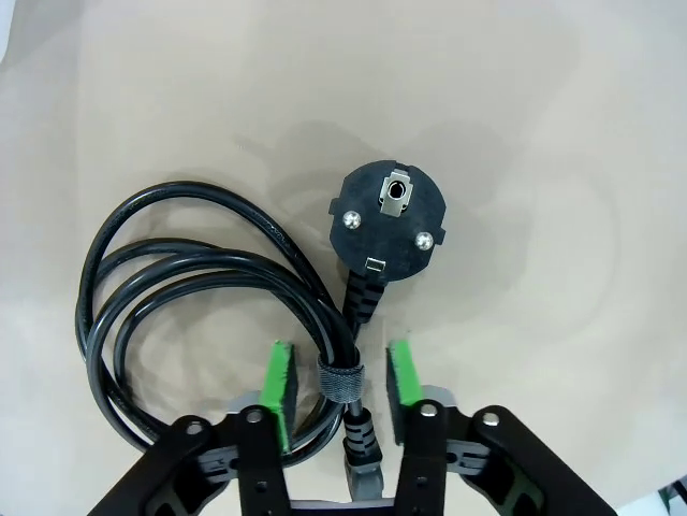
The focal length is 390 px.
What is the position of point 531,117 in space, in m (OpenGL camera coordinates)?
(0.075, 0.058, -0.133)

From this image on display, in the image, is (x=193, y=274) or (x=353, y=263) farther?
(x=193, y=274)

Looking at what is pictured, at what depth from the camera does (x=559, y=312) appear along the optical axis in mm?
165

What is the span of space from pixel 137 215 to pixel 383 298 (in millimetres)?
104

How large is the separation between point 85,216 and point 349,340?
0.391ft

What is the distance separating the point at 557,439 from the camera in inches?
7.77

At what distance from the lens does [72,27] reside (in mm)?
107

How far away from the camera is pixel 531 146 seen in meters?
0.137

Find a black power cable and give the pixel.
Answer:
[215, 269]

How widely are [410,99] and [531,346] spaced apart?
12.6 cm

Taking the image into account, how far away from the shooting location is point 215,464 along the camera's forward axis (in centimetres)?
9.5

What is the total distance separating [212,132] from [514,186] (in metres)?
0.118

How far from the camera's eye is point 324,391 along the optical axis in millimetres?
145

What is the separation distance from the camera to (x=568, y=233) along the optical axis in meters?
0.151

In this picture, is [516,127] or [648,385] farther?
[648,385]

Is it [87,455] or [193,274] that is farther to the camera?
[87,455]

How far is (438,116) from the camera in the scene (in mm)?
132

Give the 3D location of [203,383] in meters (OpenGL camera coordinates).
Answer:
(-0.063, -0.054, -0.165)

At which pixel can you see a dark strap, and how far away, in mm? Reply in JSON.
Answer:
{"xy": [340, 382], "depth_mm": 141}
